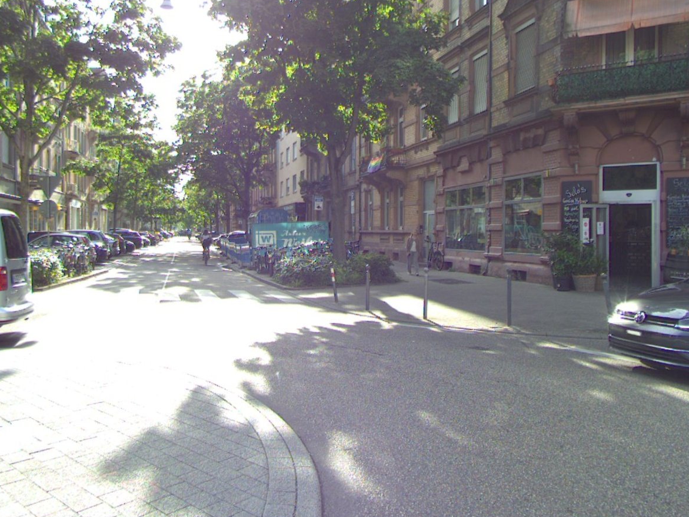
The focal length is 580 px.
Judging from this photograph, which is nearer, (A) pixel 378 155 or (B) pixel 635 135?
(B) pixel 635 135

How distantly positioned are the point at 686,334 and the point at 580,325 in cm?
376

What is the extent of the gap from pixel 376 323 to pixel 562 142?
29.4 feet

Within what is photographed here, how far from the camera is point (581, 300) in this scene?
1287 cm

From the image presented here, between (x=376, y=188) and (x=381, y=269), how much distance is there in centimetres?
1202

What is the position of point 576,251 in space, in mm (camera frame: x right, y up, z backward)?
(5788, 203, -15482)

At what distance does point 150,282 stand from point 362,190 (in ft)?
61.1

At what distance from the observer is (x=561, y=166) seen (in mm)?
16094

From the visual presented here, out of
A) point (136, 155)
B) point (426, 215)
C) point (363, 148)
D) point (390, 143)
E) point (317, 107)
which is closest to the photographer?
point (317, 107)

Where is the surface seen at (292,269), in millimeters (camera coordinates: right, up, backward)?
(-1690, -324, -18347)

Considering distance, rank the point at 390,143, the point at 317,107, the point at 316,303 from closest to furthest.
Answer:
the point at 316,303
the point at 317,107
the point at 390,143

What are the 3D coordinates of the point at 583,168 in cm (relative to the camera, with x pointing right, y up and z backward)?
(616, 226, -1588)

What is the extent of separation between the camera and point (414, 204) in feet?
84.1

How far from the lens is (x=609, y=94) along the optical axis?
14828mm

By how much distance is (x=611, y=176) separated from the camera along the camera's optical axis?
15858 mm

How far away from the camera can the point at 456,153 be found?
21861mm

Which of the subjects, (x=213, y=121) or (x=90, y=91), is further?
(x=213, y=121)

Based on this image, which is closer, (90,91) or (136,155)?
(90,91)

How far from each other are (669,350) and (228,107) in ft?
117

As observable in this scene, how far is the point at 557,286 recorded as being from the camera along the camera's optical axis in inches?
596

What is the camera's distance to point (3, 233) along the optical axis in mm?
7102

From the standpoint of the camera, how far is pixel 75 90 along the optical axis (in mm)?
16240

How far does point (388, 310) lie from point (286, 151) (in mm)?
45415
